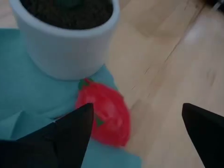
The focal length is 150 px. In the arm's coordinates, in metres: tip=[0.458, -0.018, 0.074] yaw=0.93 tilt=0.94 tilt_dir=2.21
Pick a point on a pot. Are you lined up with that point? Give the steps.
Pot: pixel (64, 39)
Where the gripper would land if it went straight down: (123, 124)
Offset right in the image ≈ -0.062 m
Offset up in the image ≈ 0.053 m
Image right, in the arm's axes = (cos(yaw), sin(yaw)) = (cos(0.93), sin(0.93)) = (0.598, 0.802)
Image up, in the arm's axes = (-sin(yaw), cos(yaw)) = (-0.802, 0.598)
Move = offset right × image right + offset up × image up = -0.062 × (0.598, 0.802) + 0.053 × (-0.802, 0.598) = (-0.080, -0.018) m
Target = tip + move = (0.458, -0.018) + (-0.080, -0.018) = (0.378, -0.036) m
Distance to move = √((-0.080)² + (-0.018)²) = 0.082 m
Lined up (within 0.02 m)? 0.082 ≥ 0.02, so no
